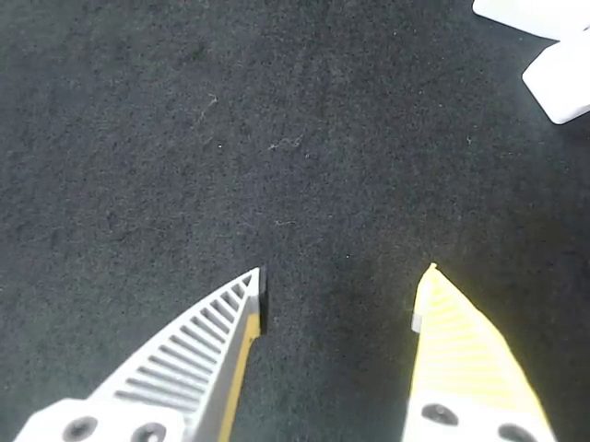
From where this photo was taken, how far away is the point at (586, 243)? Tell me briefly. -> 173 mm from the camera.
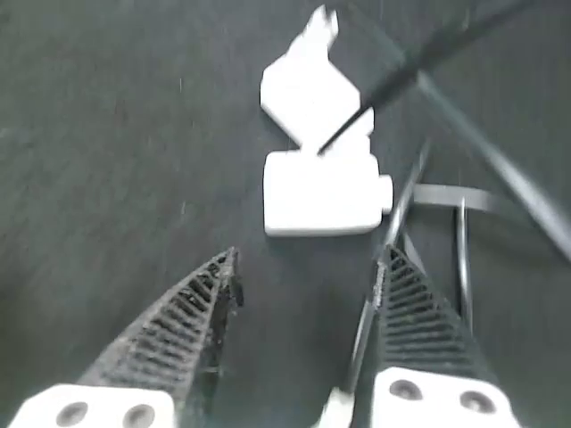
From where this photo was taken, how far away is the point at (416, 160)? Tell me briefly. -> 197 mm from the camera.
